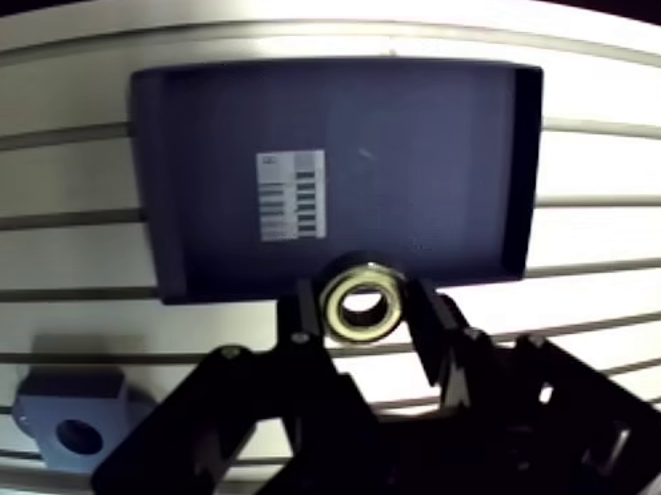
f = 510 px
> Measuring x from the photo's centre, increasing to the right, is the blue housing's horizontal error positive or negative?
Negative.
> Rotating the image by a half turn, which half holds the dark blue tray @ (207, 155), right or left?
Right.
